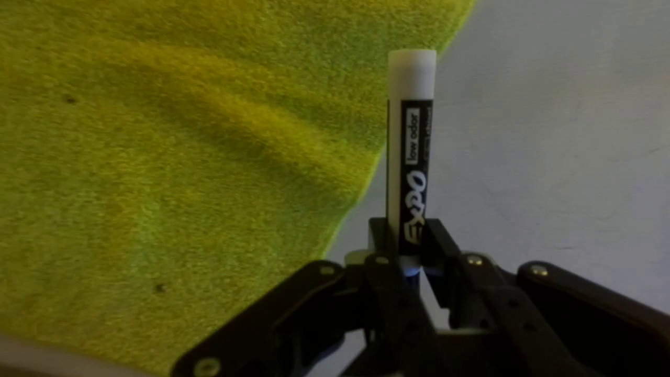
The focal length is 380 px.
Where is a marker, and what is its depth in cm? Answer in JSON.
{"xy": [412, 63], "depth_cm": 13.2}
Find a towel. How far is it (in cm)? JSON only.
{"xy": [194, 108], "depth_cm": 19.8}
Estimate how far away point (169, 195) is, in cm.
21.0
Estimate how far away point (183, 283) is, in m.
0.224
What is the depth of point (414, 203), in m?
0.148
